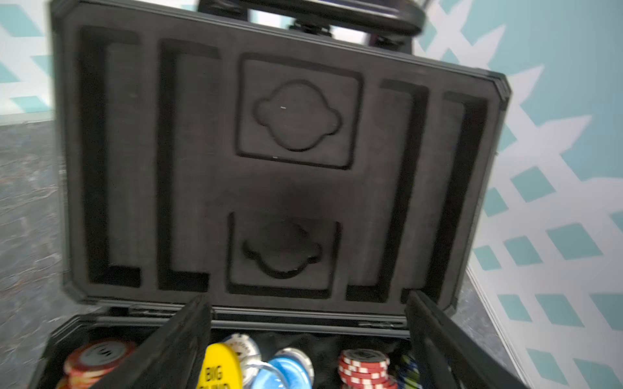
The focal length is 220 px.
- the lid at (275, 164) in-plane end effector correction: 2.5 cm left and 2.8 cm up
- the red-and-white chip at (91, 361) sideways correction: 15.6 cm left
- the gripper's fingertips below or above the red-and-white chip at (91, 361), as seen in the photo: above
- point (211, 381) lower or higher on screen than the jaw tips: lower
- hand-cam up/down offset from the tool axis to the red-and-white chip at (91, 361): 8.7 cm down
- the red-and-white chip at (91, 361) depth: 15.8 cm
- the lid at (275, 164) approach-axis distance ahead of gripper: 9.6 cm
